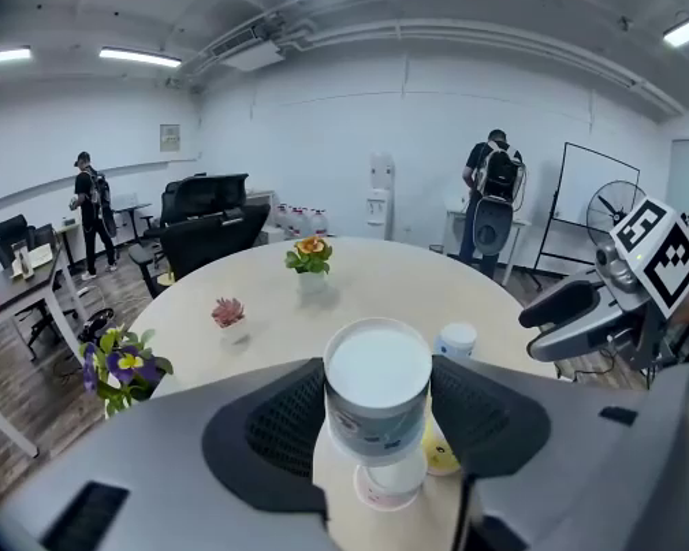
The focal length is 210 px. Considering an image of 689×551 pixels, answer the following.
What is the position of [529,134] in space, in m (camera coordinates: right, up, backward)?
(2.146, 1.668, -1.522)

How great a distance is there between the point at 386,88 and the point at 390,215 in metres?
1.715

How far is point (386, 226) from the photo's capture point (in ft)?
8.364

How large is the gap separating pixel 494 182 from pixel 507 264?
1053mm

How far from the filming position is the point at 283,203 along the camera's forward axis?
322.5 cm

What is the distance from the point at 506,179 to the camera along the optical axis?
1232mm

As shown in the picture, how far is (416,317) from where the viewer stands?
0.430 m

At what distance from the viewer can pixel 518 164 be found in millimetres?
1147

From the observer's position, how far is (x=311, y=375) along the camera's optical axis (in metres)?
0.084

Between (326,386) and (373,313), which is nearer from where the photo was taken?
(326,386)

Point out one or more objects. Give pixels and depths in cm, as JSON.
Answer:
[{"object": "blue-and-white cup", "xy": [376, 393], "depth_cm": 8.4}]

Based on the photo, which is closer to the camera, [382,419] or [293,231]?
[382,419]

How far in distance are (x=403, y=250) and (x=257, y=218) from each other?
677 millimetres

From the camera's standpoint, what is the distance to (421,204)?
2418 mm

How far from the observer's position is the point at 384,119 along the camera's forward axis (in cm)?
218.5

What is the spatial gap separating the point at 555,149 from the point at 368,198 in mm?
2491

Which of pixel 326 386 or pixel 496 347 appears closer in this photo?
pixel 326 386

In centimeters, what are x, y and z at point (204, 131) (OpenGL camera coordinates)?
(-311.3, 296.0, -347.9)
